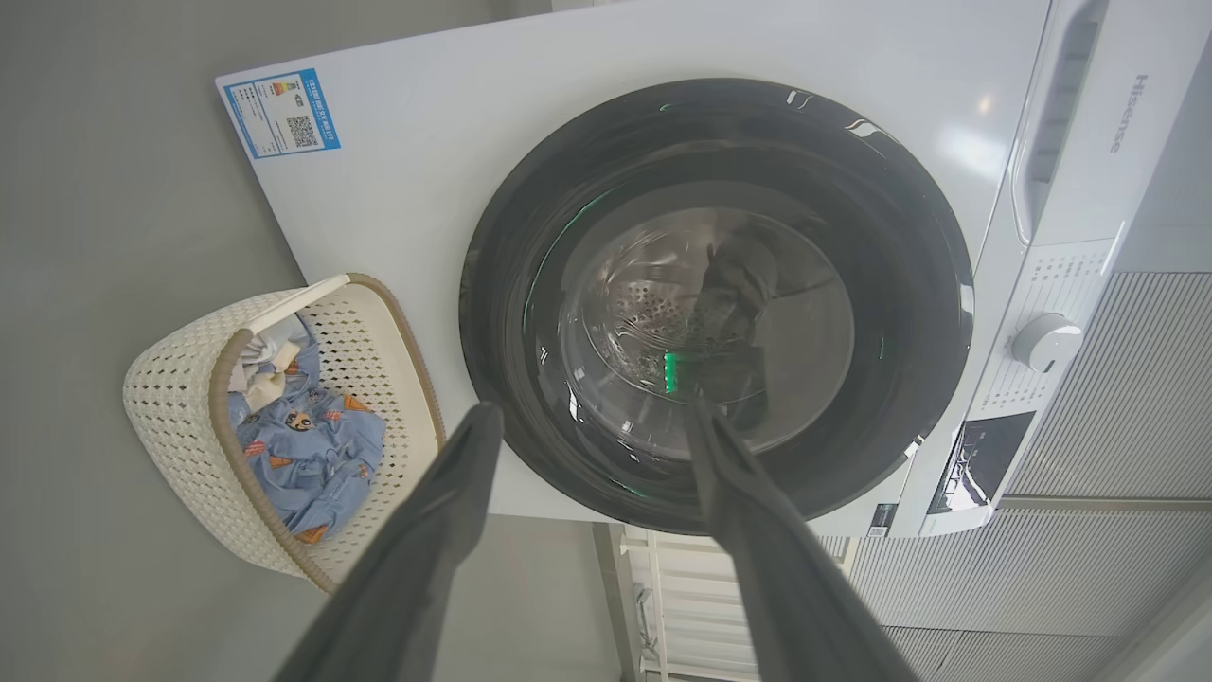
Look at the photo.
1. Looking at this photo, what's the depth of the basket? Answer in centimetres. Leave out the unit.
33.6
2. How long would a straight line from the blue label @ 279,105 to the basket @ 174,389 be? Answer in centimetres. Leave out the unit.
26.7
3. Tell me how far into the scene the blue label sits, measured from the camera. Answer in centimetres. Leave out the unit.
42.3
4. 5 cm of clearance, enough for the blue label? Yes or no?
no
